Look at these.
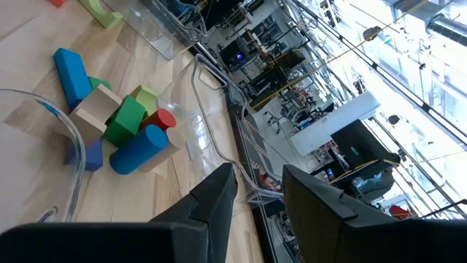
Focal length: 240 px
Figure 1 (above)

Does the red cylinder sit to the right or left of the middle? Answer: left
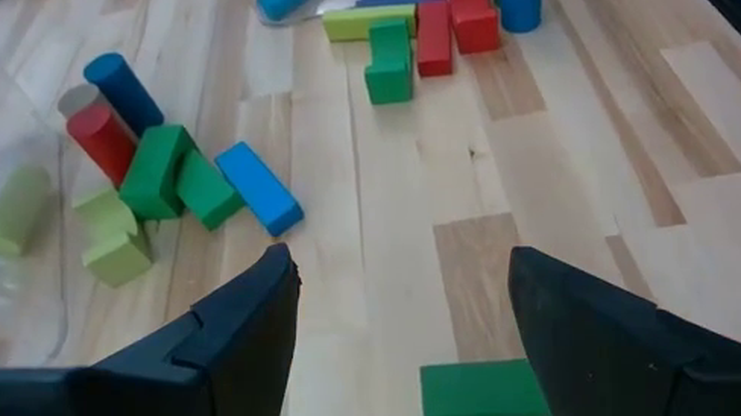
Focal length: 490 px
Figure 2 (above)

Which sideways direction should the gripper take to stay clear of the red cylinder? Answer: right
